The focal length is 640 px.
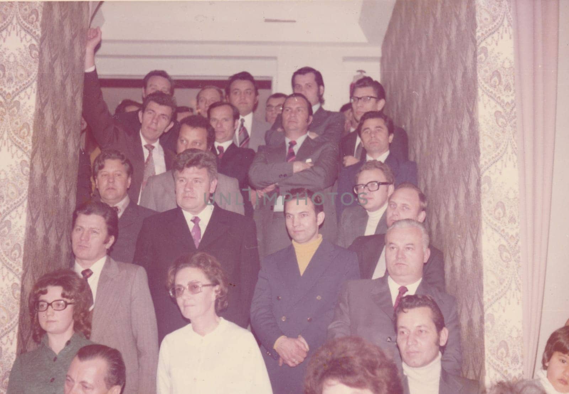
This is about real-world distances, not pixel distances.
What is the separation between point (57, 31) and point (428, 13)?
2.55 metres

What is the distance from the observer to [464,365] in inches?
139

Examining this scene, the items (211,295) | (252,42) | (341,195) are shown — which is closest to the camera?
(211,295)

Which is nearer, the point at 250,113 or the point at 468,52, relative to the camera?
the point at 468,52

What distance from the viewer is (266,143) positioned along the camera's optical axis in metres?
4.90

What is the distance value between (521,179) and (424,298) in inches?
36.1

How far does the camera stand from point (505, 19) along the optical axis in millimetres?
3369

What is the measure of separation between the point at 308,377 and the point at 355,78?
18.3ft

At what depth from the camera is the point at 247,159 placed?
477 centimetres

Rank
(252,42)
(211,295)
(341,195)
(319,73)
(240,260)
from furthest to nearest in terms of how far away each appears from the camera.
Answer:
1. (252,42)
2. (319,73)
3. (341,195)
4. (240,260)
5. (211,295)

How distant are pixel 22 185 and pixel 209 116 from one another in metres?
1.83

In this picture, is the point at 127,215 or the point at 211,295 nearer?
the point at 211,295

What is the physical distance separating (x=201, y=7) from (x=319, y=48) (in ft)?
4.62

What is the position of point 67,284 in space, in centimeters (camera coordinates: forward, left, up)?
(313, 106, -43)

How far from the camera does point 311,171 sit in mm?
4227

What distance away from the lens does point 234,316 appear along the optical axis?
3.52 metres

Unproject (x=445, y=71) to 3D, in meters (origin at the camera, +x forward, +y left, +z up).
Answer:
(4.08, -1.02, 0.80)

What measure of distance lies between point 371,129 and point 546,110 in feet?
4.66

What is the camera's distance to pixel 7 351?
3250 millimetres

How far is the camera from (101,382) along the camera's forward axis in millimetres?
2723

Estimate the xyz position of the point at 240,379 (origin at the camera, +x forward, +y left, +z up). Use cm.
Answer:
(284, 20, -81)

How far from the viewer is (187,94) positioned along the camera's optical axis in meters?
7.96
